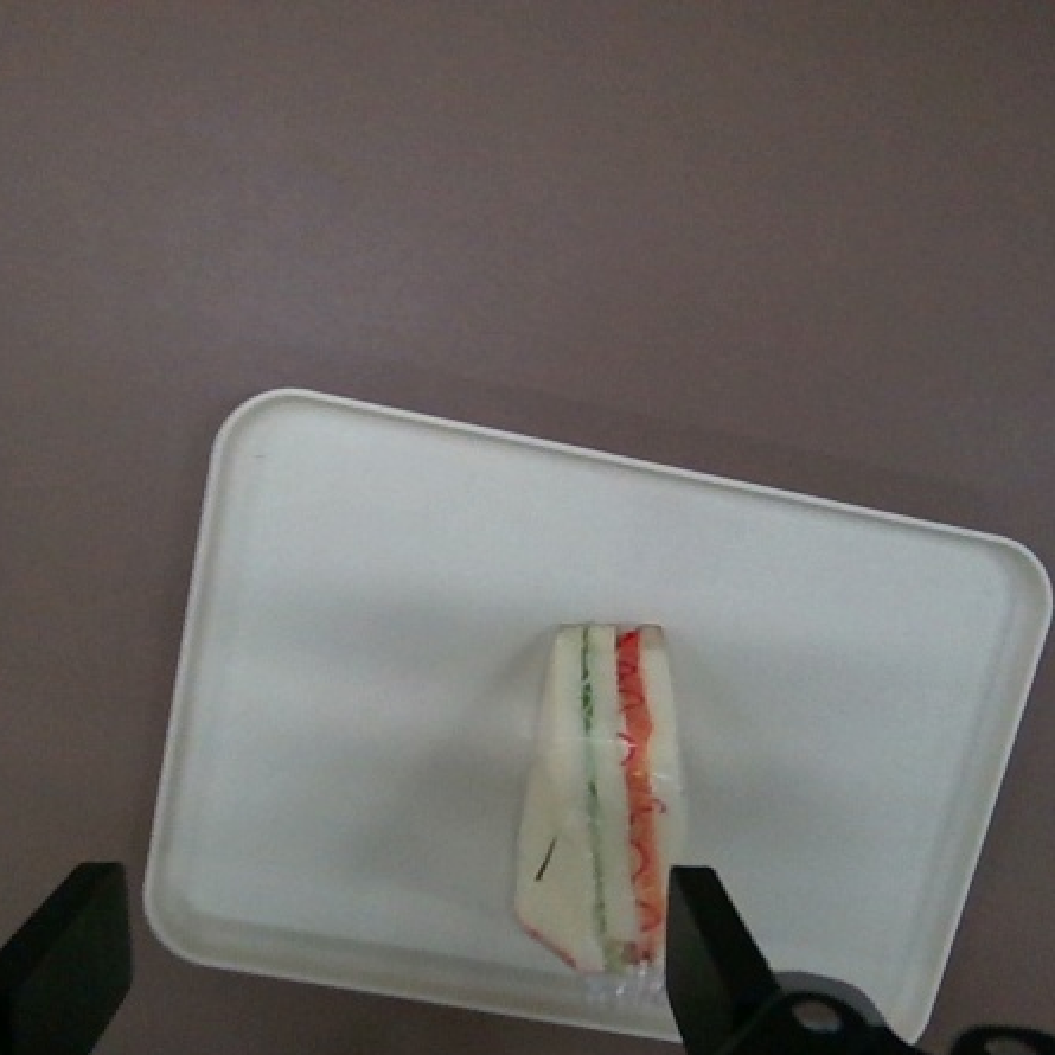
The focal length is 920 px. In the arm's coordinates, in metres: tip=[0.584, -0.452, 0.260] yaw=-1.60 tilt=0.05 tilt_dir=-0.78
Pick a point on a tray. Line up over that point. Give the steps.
Tray: at (347, 617)
Spot straight below the gripper: (425, 625)
Error right in the picture ≈ -0.034 m
Error up in the picture ≈ 0.004 m
Picture right, in the arm's axes = (cos(yaw), sin(yaw)) = (cos(-1.60), sin(-1.60)) = (-0.029, -1.000)
Picture up, in the arm's axes = (-sin(yaw), cos(yaw)) = (1.000, -0.029)
Move = error right * picture right + error up * picture up = -0.034 * (-0.029, -1.000) + 0.004 * (1.000, -0.029) = (0.005, 0.034) m
Goal = tip + move = (0.584, -0.452) + (0.005, 0.034) = (0.589, -0.418) m
Length of the move = sqrt(0.005^2 + 0.034^2) = 0.034 m
Lined up before moving (within 0.02 m)? 0.034 >= 0.02, so no
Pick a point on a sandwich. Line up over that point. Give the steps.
Sandwich: at (605, 797)
Spot straight below the gripper: (425, 625)
Error right in the picture ≈ 0.070 m
Error up in the picture ≈ -0.058 m
Picture right, in the arm's axes = (cos(yaw), sin(yaw)) = (cos(-1.60), sin(-1.60)) = (-0.029, -1.000)
Picture up, in the arm's axes = (-sin(yaw), cos(yaw)) = (1.000, -0.029)
Move = error right * picture right + error up * picture up = 0.070 * (-0.029, -1.000) + (-0.058) * (1.000, -0.029) = (-0.060, -0.068) m
Goal = tip + move = (0.584, -0.452) + (-0.060, -0.068) = (0.524, -0.520) m
Length of the move = sqrt((-0.060)^2 + (-0.068)^2) = 0.091 m
Lined up before moving (within 0.02 m)? 0.091 >= 0.02, so no
